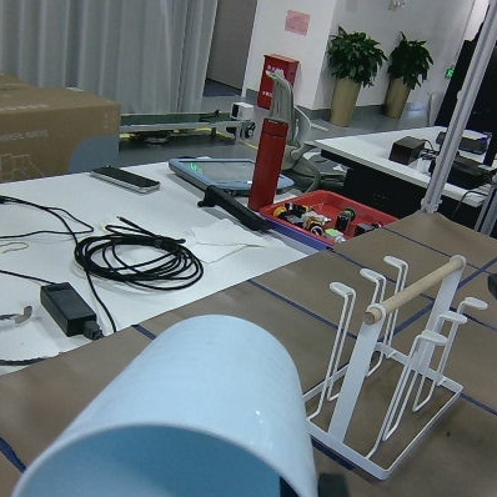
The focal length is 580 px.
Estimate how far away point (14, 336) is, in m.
0.814
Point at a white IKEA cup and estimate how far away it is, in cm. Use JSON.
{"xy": [166, 468], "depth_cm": 17.9}
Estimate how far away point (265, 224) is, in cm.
131.1
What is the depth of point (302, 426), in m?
0.159
